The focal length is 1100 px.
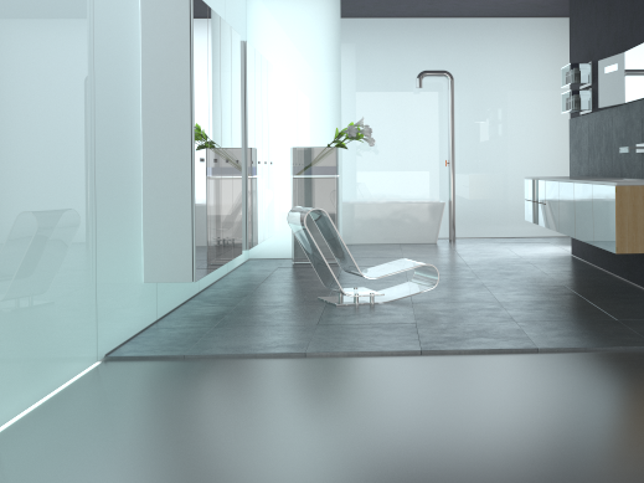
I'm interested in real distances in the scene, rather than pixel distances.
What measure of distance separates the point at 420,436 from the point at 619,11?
7.66 meters

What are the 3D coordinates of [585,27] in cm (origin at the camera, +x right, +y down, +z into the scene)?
(329, -268, 1345)

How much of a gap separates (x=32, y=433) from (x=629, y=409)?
2.90 m

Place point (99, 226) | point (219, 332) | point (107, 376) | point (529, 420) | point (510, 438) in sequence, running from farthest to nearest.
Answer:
point (219, 332), point (99, 226), point (107, 376), point (529, 420), point (510, 438)

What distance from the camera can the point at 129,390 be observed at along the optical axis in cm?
638

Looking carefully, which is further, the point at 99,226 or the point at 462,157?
the point at 462,157

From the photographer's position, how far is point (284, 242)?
1502 centimetres

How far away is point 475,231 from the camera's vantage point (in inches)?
736

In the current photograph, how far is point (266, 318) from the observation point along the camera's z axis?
910 centimetres

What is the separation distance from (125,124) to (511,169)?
11545 millimetres

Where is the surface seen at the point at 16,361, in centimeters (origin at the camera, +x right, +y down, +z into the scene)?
(-151, 59, 574)

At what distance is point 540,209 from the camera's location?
41.1 feet

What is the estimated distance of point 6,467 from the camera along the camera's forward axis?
4823 millimetres

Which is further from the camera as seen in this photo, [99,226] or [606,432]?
[99,226]

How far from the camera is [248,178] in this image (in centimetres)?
1182

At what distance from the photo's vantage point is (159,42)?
847cm

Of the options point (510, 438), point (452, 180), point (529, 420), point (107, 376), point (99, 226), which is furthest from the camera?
point (452, 180)

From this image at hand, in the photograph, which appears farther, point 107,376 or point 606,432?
point 107,376

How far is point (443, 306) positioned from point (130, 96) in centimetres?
329

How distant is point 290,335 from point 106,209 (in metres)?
1.64

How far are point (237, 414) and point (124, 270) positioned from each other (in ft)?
8.52

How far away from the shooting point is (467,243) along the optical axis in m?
17.3

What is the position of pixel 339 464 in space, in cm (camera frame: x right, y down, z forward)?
(8, 93, 466)
